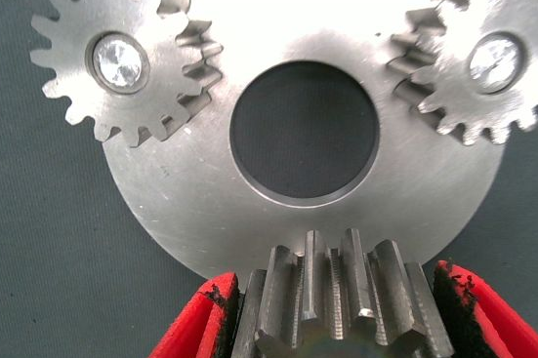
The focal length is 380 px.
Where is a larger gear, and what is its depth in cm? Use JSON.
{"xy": [342, 336], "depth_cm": 7.0}
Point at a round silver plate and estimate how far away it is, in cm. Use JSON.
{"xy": [331, 6], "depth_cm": 11.2}
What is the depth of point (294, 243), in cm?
14.3
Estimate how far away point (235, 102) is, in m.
0.12
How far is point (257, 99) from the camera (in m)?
0.13
